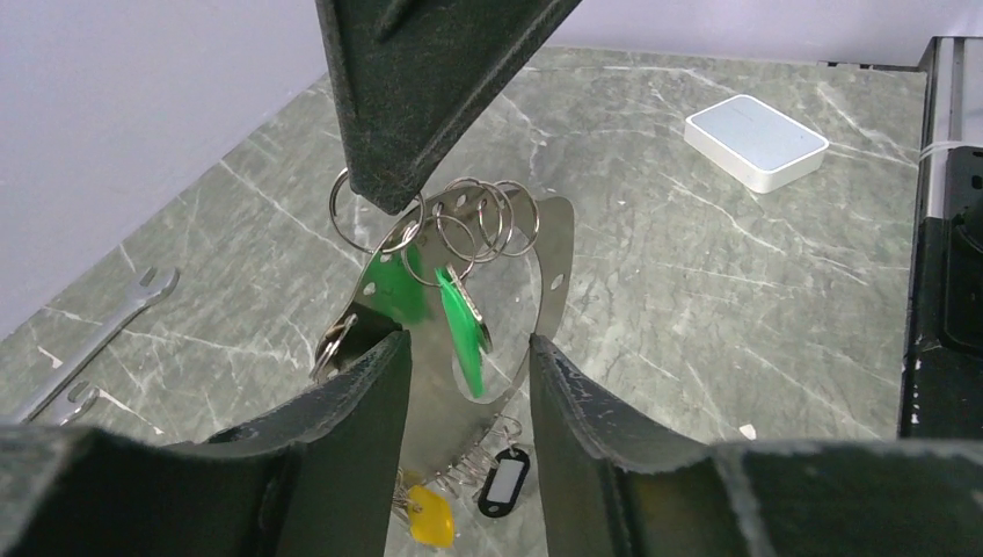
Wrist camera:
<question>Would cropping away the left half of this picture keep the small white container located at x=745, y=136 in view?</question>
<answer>yes</answer>
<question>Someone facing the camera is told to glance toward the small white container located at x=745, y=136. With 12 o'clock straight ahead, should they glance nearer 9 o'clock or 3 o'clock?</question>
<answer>9 o'clock</answer>
